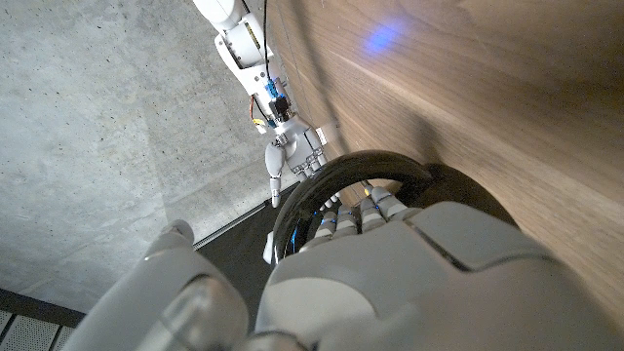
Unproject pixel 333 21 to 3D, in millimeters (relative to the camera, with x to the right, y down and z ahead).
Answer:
(39, -215, 319)

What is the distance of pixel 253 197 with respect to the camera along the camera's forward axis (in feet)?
3.916

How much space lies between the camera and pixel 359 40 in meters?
0.275

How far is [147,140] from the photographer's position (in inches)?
33.32

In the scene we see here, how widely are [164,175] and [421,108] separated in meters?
1.037

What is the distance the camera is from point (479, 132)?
6.71 inches

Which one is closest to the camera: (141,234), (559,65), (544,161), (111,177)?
(559,65)

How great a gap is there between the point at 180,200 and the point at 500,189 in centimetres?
116.3

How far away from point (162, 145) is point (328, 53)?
796 millimetres

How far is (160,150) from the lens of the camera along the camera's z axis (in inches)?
34.76

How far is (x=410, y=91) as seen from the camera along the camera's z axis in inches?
8.85

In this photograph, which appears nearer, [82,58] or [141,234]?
[82,58]

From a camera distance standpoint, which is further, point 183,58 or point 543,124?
point 183,58

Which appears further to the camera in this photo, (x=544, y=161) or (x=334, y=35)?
(x=334, y=35)

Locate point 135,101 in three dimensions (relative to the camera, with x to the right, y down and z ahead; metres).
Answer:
(-0.606, -0.256, 0.763)

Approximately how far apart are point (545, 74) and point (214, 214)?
48.86 inches

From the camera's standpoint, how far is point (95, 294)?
46.82 inches

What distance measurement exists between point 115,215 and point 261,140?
722 millimetres

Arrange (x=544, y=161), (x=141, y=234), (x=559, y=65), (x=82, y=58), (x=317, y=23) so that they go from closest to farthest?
(x=559, y=65) < (x=544, y=161) < (x=317, y=23) < (x=82, y=58) < (x=141, y=234)

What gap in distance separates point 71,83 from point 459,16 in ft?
3.302

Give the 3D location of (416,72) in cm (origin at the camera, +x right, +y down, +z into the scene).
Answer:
(10.4, -9.5, 20.6)

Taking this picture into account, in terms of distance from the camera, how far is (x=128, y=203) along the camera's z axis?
0.963m

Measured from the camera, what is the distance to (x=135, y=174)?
2.951ft
